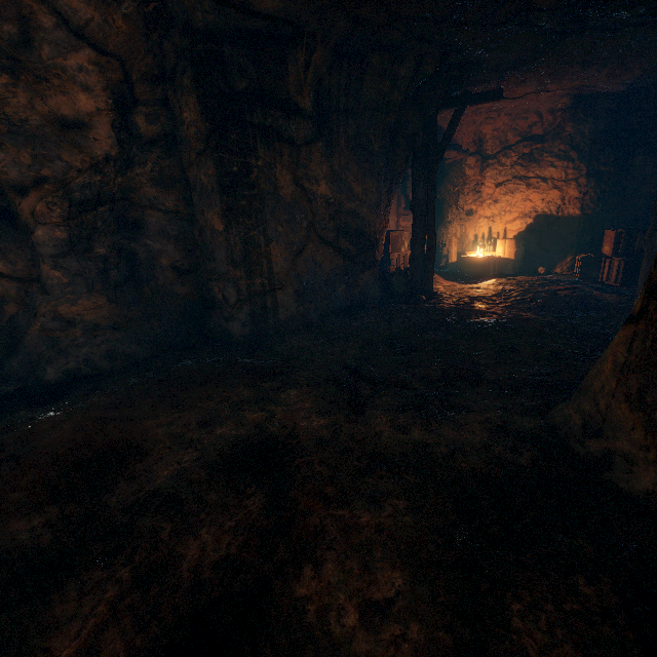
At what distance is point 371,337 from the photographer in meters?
5.59

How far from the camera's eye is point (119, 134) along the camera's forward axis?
16.1 feet

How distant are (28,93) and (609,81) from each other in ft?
35.6

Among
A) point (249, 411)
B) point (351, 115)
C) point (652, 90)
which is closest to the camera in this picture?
point (249, 411)

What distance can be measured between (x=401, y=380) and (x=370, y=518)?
2061 mm

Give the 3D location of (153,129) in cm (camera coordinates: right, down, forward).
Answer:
(-275, -312, 516)

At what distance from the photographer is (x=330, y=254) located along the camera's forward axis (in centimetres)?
691

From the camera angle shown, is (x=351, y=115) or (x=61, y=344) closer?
(x=61, y=344)

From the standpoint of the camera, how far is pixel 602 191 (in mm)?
8828

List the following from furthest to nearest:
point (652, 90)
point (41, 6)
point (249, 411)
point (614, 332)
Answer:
point (652, 90), point (614, 332), point (41, 6), point (249, 411)

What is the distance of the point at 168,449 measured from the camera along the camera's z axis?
288cm

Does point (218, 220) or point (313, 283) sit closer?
point (218, 220)

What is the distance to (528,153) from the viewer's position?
9844 mm

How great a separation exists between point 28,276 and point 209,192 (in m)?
3.10

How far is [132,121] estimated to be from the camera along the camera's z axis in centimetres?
503

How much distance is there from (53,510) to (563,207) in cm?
1236

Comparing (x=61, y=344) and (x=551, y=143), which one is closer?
(x=61, y=344)

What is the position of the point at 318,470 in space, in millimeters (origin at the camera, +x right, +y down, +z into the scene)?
(-76, 1113, 2572)

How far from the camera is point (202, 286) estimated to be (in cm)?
577

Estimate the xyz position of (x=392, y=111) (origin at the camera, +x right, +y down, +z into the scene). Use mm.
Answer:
(1216, -4115, 6227)

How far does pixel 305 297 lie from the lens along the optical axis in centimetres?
607

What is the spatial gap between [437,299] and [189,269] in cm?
557

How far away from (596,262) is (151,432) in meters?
10.4
